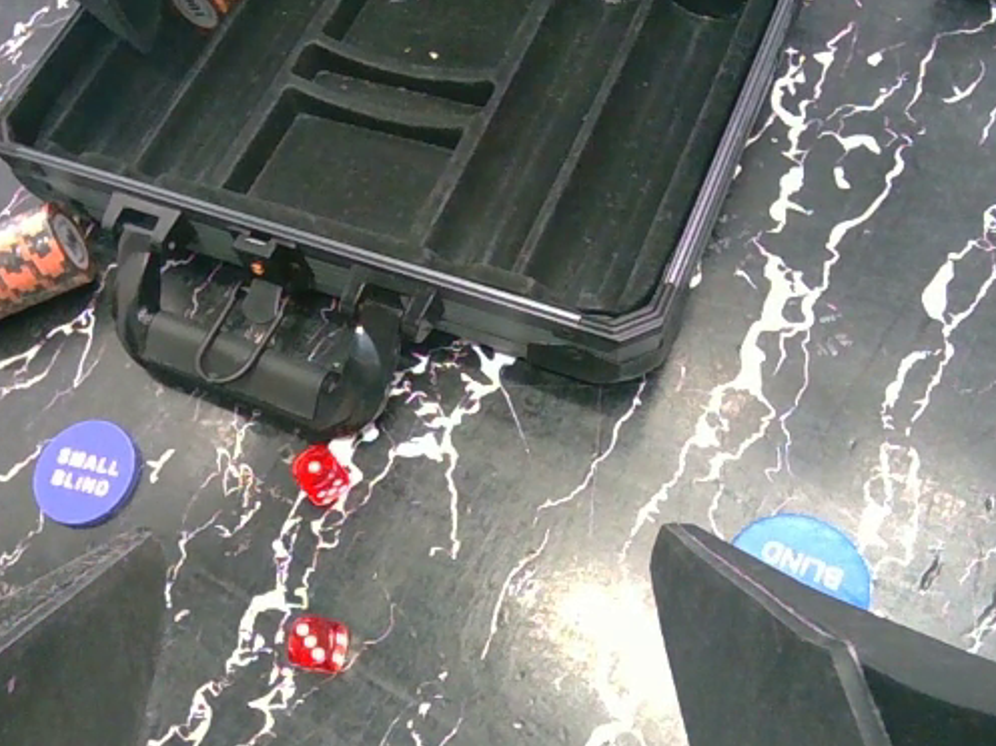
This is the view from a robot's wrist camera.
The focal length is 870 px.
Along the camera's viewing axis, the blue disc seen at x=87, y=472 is 0.37m out.
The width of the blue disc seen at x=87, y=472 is 0.05m.
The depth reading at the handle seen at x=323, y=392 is 0.35m.
